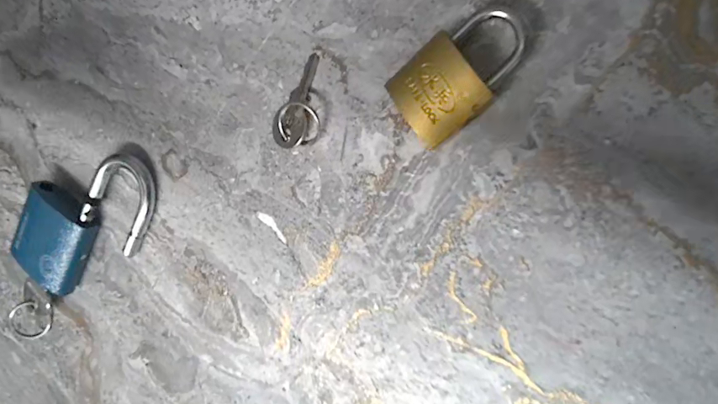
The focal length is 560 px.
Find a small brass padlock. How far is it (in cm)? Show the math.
Location: (441, 93)
Endpoints: (431, 39), (490, 101)
Size in the image = √((490 − 431)² + (101 − 39)²) = 86 px
True size ≈ 2.4 cm
Depth = focal length × true size ÷ size in the image = 560 × 2.4 ÷ 86 = 15.6 cm
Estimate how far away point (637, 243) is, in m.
0.152
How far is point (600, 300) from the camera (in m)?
0.156
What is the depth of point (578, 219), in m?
0.159
